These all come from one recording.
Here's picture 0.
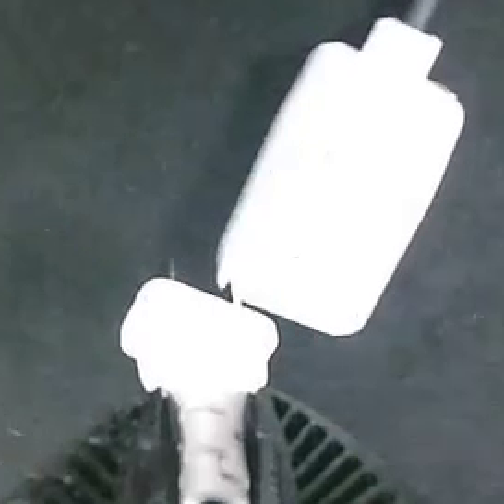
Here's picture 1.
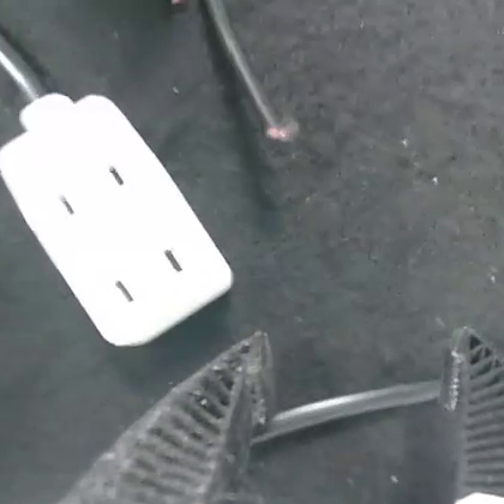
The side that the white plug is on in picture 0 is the right.
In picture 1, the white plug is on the left.
